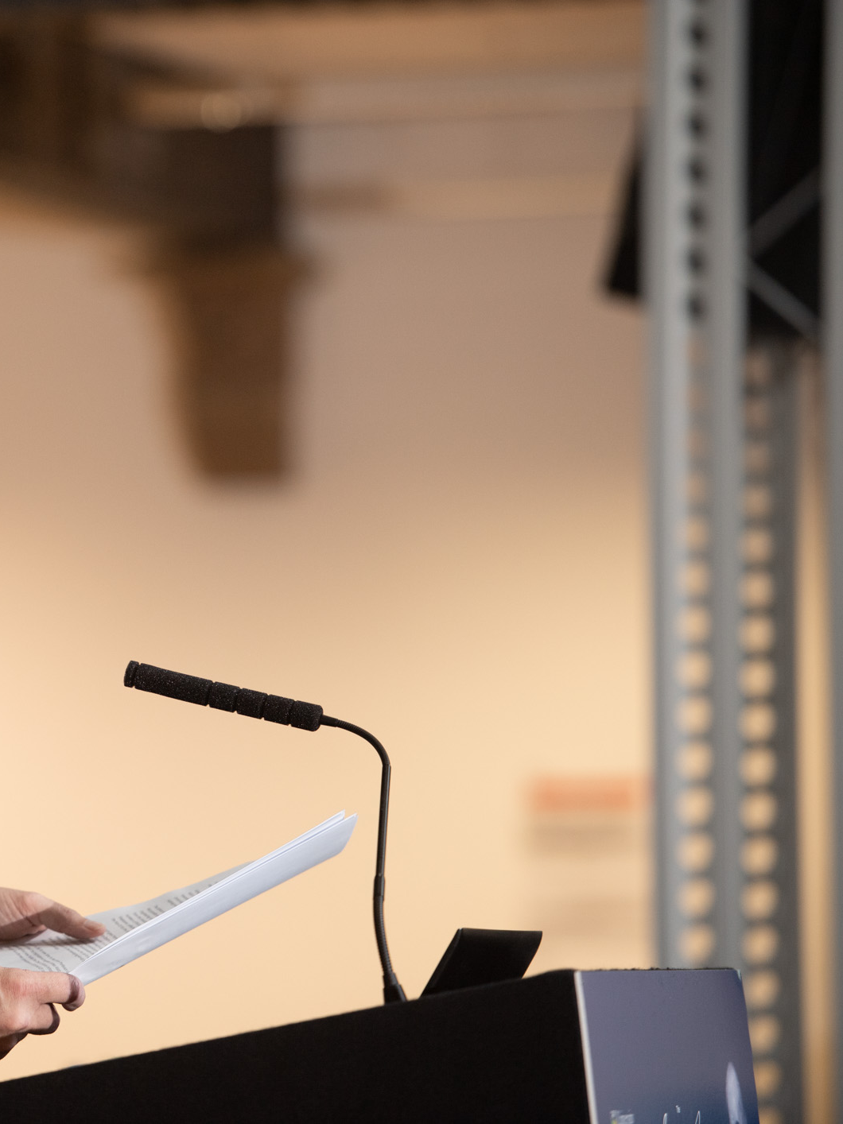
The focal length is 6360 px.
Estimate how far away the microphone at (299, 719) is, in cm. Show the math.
Edge pixels: (133, 660), (407, 999)
Physical size across the line of sight ≈ 29.5 cm
Apparent size = √((407 - 133)² + (999 - 660)²) = 436 px
Depth = focal length × physical size / apparent size = 6360 × 29.5 / 436 = 430.3 cm
